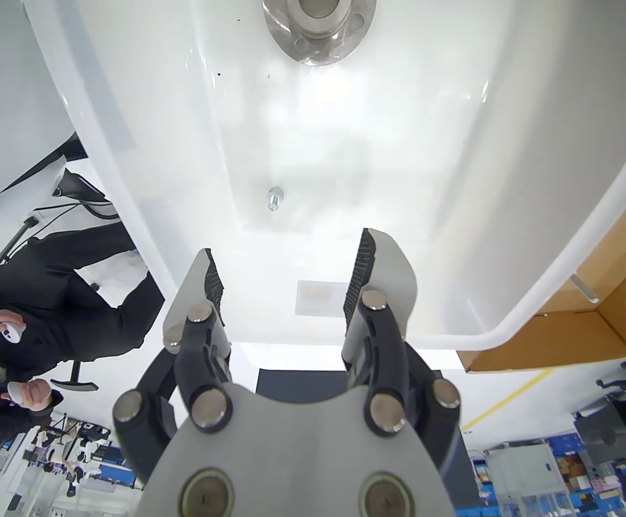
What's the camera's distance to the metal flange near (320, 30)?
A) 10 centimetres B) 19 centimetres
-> A)
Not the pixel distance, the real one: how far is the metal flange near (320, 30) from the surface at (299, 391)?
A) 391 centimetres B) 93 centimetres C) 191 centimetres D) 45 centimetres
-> B)
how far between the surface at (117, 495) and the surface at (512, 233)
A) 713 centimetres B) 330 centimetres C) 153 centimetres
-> A)
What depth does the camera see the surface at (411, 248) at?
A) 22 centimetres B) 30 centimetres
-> A)
